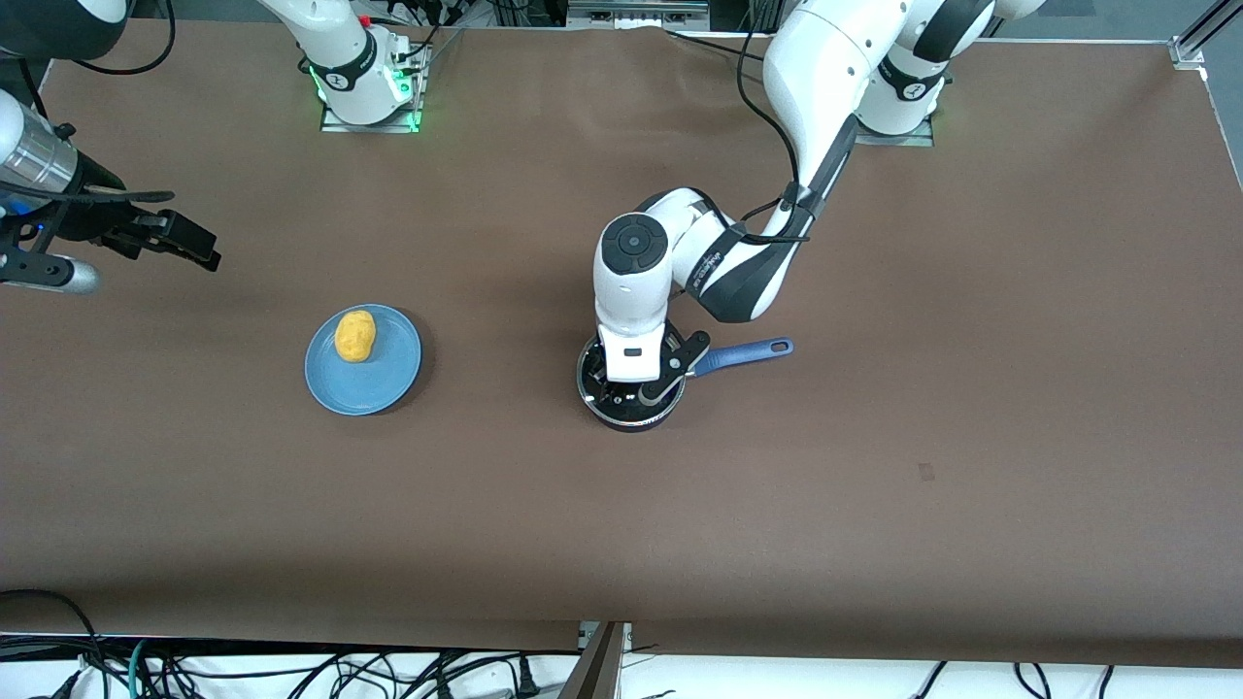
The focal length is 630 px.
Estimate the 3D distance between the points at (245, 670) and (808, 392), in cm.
98.5
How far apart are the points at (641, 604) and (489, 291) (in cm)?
59.0
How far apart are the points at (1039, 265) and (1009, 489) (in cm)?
42.9
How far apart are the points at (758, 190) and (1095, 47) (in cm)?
81.7
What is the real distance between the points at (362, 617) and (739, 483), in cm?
62.2
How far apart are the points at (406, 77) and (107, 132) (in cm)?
59.8
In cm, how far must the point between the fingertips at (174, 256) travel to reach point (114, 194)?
13.5
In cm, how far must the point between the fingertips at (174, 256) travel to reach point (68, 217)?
15.3
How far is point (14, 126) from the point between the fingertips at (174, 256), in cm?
23.5
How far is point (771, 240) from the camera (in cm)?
67.5
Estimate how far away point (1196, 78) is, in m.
1.31
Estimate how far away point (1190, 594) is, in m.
0.98
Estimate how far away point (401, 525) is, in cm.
101.3
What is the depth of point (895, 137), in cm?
124.8
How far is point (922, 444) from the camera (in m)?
1.06
